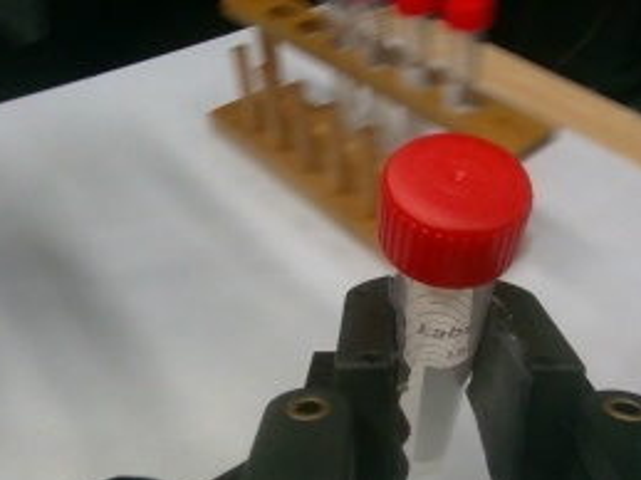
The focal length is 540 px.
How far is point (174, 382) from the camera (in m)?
0.259
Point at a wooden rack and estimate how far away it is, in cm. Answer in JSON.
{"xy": [379, 112], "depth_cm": 31.3}
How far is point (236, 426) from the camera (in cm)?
24.4
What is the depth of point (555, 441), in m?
0.075
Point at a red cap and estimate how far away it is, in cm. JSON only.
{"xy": [454, 211], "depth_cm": 5.7}
